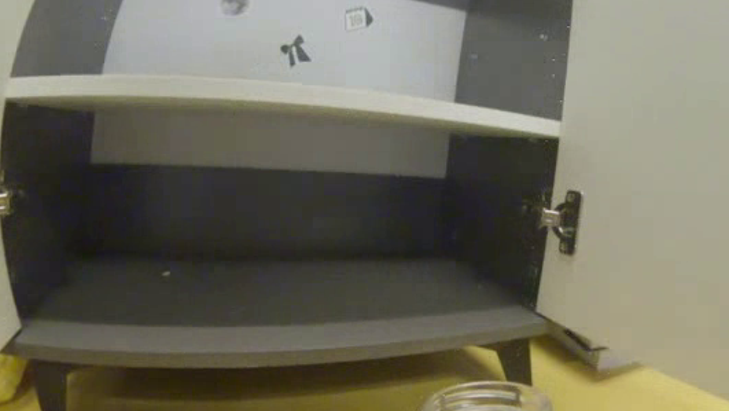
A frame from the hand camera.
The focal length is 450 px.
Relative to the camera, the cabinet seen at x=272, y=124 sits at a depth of 56 cm.
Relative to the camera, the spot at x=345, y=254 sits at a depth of 62 cm.
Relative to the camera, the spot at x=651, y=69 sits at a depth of 28 cm.
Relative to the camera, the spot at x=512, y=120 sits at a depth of 36 cm.
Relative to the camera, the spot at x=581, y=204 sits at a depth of 36 cm.
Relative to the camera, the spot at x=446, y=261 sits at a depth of 59 cm.
